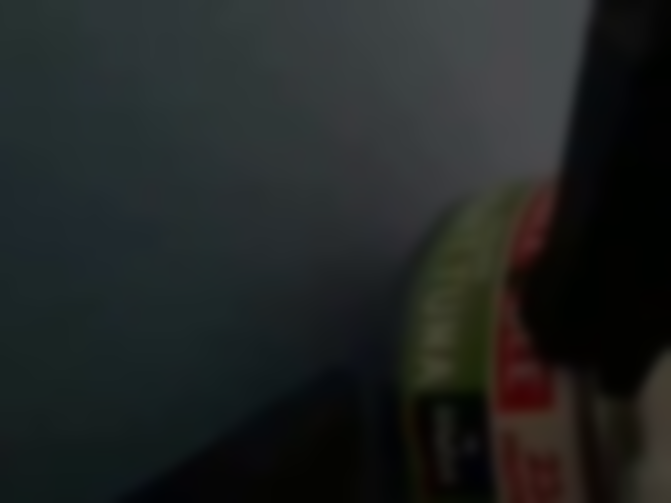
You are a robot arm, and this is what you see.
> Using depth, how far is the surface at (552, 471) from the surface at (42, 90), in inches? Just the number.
3.5
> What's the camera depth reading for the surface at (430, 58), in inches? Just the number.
6.6
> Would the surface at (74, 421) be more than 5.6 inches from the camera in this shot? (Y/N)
N
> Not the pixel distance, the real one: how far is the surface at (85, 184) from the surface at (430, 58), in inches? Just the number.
3.4
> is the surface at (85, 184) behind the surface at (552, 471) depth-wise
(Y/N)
Y
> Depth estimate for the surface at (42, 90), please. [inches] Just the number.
4.6
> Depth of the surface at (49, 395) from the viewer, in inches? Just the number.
4.0
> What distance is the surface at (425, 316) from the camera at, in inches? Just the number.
4.3
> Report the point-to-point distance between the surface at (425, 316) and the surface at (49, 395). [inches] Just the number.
2.0
